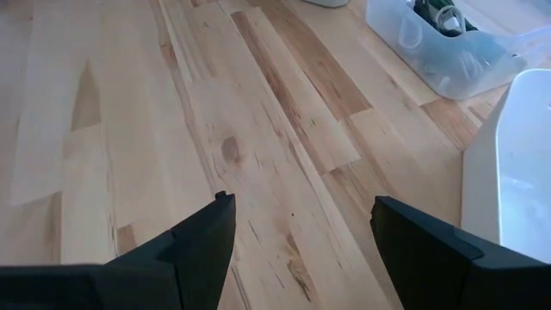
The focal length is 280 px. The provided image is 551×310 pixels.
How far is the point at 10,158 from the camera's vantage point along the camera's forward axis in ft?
0.890

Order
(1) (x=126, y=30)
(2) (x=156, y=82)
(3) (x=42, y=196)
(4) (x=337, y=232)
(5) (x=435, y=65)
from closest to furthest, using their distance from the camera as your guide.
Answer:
1. (4) (x=337, y=232)
2. (3) (x=42, y=196)
3. (5) (x=435, y=65)
4. (2) (x=156, y=82)
5. (1) (x=126, y=30)

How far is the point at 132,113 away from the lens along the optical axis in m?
0.298

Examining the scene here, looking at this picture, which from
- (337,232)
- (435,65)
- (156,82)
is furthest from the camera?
(156,82)

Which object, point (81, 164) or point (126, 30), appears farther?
point (126, 30)

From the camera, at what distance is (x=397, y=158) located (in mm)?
257

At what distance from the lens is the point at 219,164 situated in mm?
260

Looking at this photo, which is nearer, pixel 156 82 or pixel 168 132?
pixel 168 132

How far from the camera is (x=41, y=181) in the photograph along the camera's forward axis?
0.841 ft

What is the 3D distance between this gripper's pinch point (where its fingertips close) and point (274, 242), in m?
0.123

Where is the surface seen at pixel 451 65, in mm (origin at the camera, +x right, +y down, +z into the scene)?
(168, -89, 270)

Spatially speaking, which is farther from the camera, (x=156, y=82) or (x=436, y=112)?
(x=156, y=82)

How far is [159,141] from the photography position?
0.277m

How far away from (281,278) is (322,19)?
0.330 m

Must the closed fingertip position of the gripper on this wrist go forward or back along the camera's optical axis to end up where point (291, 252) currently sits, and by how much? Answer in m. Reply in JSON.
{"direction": "forward", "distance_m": 0.106}

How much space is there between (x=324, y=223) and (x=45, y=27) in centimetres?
46.7

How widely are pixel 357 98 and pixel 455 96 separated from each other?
101 millimetres

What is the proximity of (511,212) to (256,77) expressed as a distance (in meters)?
0.273

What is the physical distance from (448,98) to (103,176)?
0.354 meters

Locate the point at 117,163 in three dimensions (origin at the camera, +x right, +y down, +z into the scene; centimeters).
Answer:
(-15.5, 0.6, 26.5)

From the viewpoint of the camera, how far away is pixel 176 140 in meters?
0.276

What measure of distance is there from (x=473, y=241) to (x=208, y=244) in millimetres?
66

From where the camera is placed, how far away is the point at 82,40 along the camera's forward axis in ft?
1.216

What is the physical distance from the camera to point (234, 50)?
0.348 meters

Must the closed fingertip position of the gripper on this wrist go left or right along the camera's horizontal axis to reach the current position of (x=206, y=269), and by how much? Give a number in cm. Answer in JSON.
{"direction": "left", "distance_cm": 3.0}

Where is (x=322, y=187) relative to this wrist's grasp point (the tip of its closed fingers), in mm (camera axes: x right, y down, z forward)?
(27, 8, 135)

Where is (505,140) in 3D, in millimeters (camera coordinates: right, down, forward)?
(199, -14, 242)
